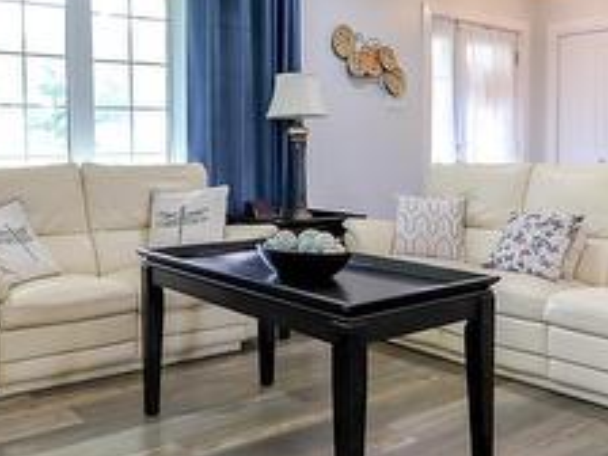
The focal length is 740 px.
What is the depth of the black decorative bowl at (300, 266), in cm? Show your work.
Opposite edges: (260, 249), (351, 257)
Real span ≈ 28.5 cm
Apparent span = √((351 − 260)² + (257 − 249)²) = 91 px
Distance from the camera = focal length × real span ÷ apparent span = 740 × 28.5 ÷ 91 = 231.8 cm
